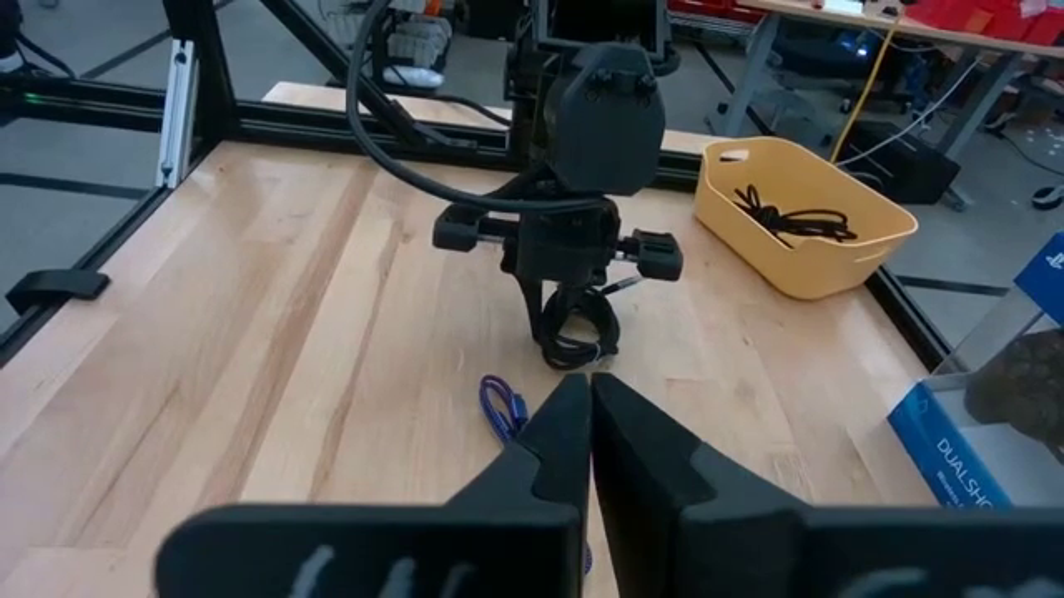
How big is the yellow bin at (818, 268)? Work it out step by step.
Actual span ≈ 20.0 cm
Edges: (702, 163), (874, 270)
Span in the image = √((874 - 702)² + (270 - 163)²) = 203 px
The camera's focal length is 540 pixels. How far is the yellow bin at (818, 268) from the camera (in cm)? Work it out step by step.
Depth = focal length × actual span / span in the image = 540 × 20.0 / 203 = 53.2 cm
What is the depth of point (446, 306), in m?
0.445
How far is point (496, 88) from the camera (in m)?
2.841
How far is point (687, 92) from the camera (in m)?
3.292
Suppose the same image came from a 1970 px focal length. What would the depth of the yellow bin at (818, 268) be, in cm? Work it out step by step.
Depth = focal length × actual span / span in the image = 1970 × 20.0 / 203 = 194.1 cm
